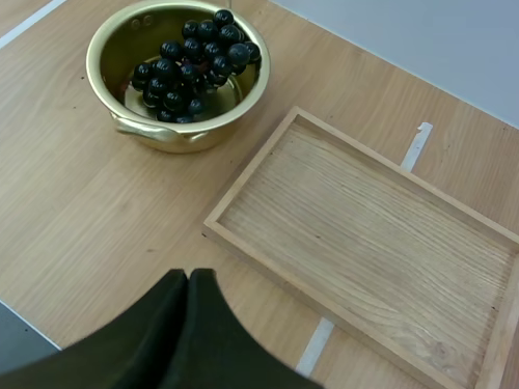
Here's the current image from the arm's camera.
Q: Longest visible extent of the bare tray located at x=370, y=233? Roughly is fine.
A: About 26 centimeters
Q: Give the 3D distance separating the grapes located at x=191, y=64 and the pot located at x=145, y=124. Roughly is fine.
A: About 11 centimeters
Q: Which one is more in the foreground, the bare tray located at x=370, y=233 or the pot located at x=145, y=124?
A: The pot
